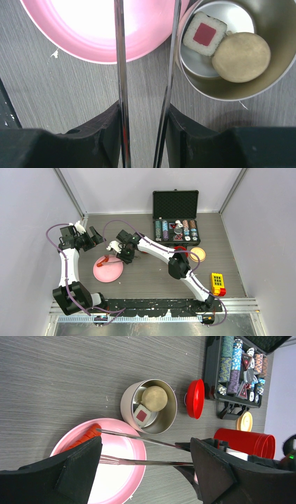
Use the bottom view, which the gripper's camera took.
(1) Straight-line distance, gripper fingertips to the red canister at [246, 441]?
Solution: 43.8 cm
(2) Would you say the pink plate at [115, 483] is left or right of the gripper?
Solution: left
(3) How far must you still advance to be level with the pink plate at [115, 483]?
Solution: 2.9 cm
